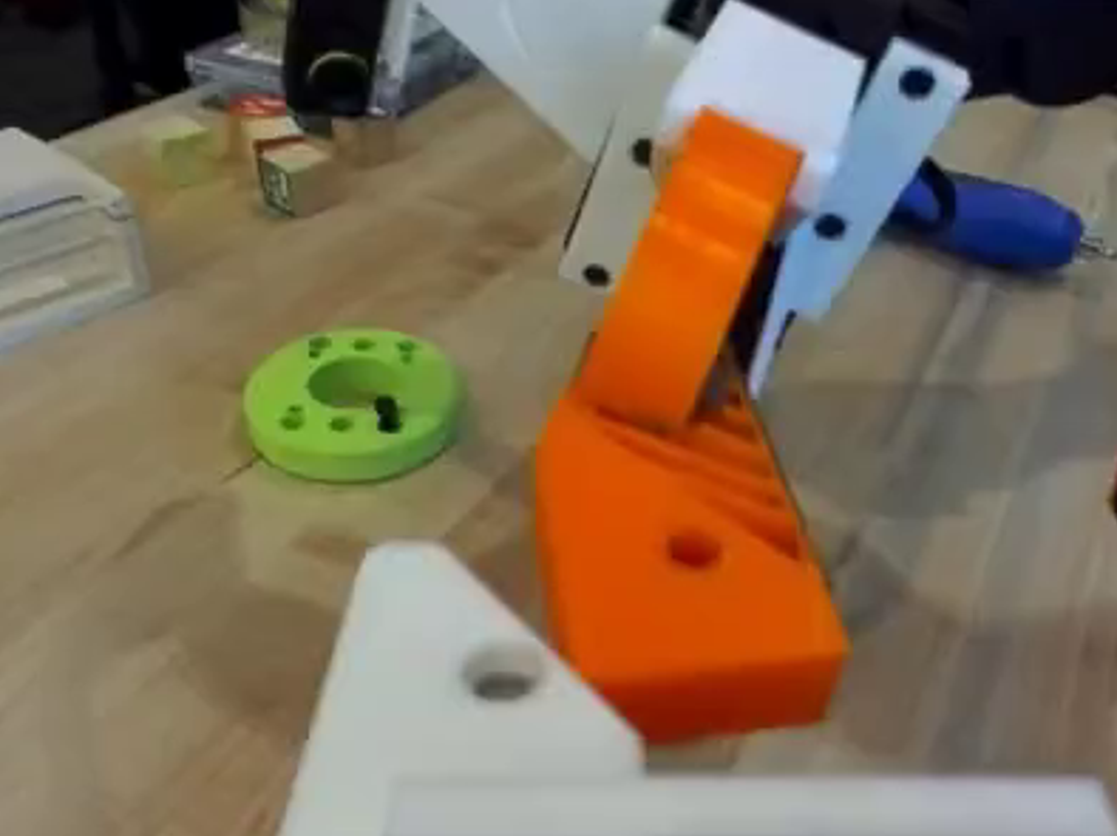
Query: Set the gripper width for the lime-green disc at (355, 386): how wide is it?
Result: Around 9 cm.
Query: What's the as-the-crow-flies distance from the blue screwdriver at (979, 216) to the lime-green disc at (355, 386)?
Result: Around 36 cm.
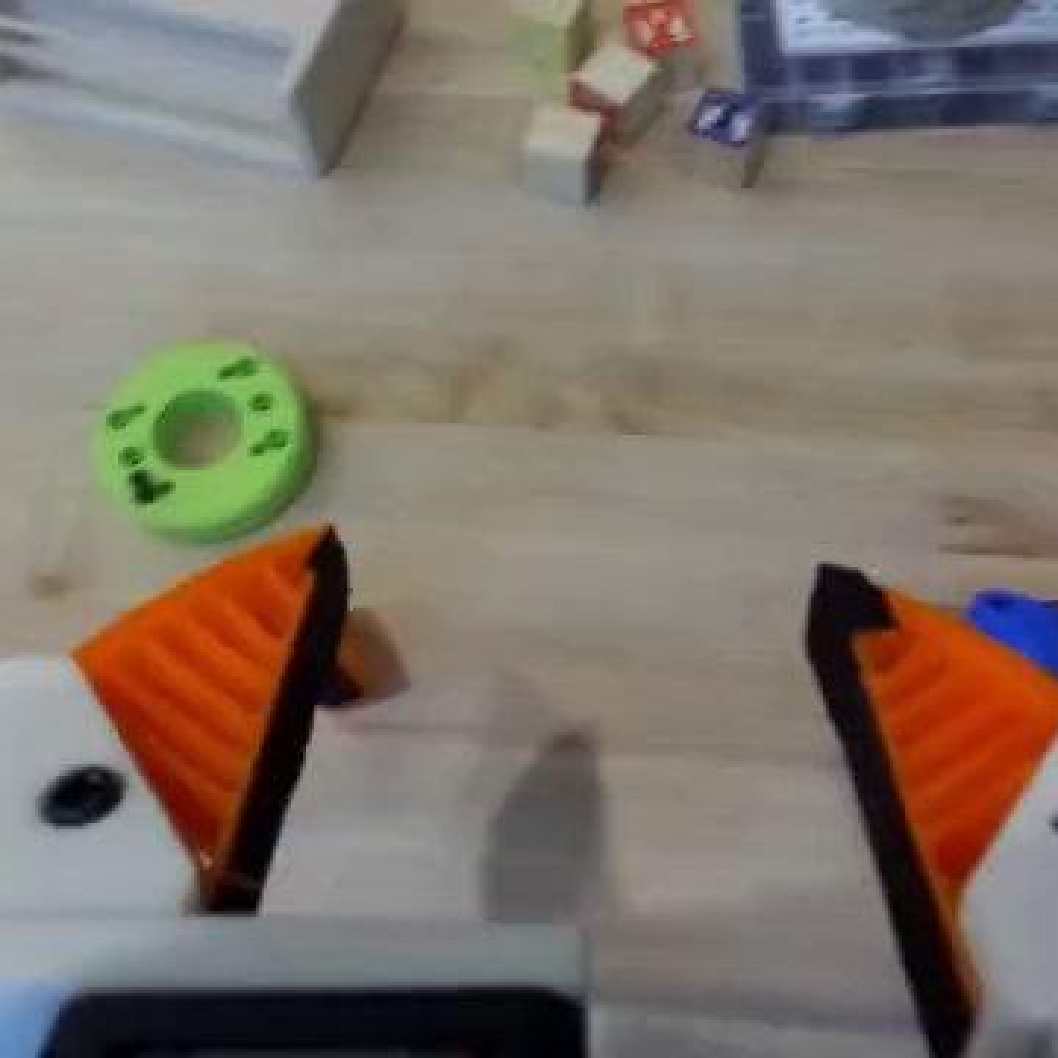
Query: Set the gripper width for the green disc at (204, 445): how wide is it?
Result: Around 9 cm.
